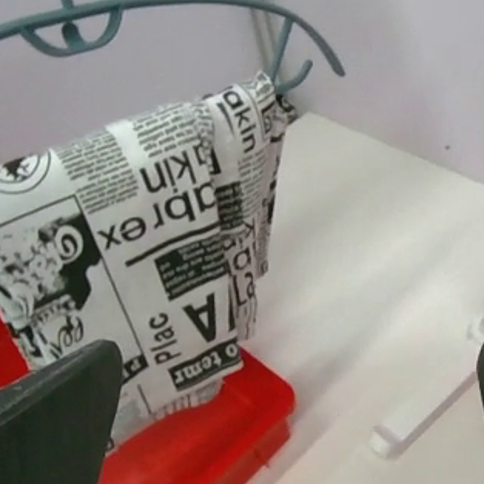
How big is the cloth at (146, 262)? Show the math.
True size ≈ 22.3 cm
Edge pixels: (9, 328), (274, 202)
Size in pixels = √((274 - 9)² + (328 - 202)²) = 293 px
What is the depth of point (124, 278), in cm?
42.9
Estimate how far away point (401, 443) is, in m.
0.58
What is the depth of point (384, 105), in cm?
88.8
